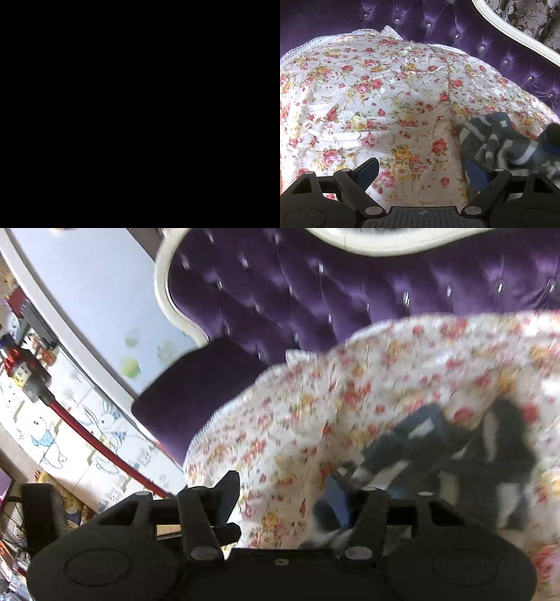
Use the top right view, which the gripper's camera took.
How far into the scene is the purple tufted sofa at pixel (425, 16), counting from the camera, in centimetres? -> Around 50.6 cm.
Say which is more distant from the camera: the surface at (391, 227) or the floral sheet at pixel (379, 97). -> The floral sheet at pixel (379, 97) lies farther out.
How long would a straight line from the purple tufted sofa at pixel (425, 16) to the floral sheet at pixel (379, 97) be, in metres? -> Approximately 0.375 m.
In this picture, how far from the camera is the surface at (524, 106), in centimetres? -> Approximately 44.0 cm.
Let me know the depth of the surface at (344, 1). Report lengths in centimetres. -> Depth: 40.3 cm.
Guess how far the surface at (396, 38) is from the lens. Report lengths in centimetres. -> Maybe 54.4 cm.
